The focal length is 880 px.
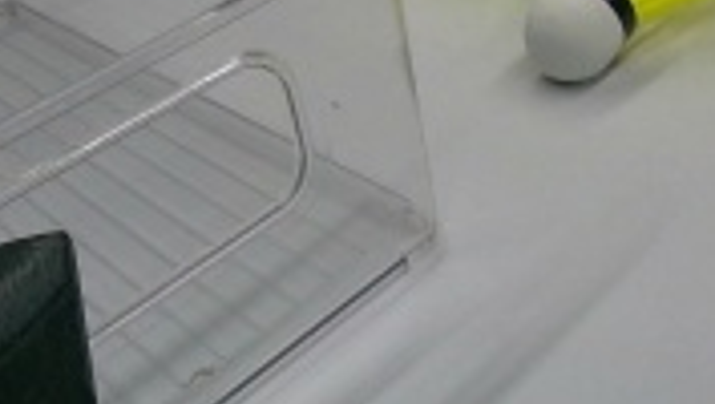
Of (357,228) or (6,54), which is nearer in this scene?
(357,228)

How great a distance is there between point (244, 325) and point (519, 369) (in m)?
0.06

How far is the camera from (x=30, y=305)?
8.6 centimetres

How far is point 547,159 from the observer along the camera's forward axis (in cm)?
22.6

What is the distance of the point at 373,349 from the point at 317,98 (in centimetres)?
5.5

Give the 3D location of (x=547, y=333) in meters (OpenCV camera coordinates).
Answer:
(0.040, 0.027, 0.180)

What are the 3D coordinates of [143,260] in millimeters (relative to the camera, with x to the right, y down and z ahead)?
(-54, 15, 224)

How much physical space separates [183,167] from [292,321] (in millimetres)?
77

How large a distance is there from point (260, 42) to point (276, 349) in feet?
0.23

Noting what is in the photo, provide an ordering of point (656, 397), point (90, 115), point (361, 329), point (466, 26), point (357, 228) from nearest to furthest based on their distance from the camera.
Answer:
1. point (90, 115)
2. point (656, 397)
3. point (361, 329)
4. point (357, 228)
5. point (466, 26)

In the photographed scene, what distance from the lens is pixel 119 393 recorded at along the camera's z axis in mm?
189

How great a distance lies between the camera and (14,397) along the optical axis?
8.0 cm

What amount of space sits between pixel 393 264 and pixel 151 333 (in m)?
0.06

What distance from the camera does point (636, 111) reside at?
9.28 inches

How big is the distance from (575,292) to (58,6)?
235 mm

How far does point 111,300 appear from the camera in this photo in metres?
0.21

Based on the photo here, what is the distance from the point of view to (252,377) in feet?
0.61

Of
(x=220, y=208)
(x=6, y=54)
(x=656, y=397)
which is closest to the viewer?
(x=656, y=397)

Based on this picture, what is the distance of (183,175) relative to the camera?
251mm

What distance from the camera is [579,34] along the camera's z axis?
23.8cm

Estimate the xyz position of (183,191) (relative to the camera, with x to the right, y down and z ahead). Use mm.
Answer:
(-47, -2, 245)

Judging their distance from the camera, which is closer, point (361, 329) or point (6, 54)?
point (361, 329)

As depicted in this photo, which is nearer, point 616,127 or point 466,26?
point 616,127
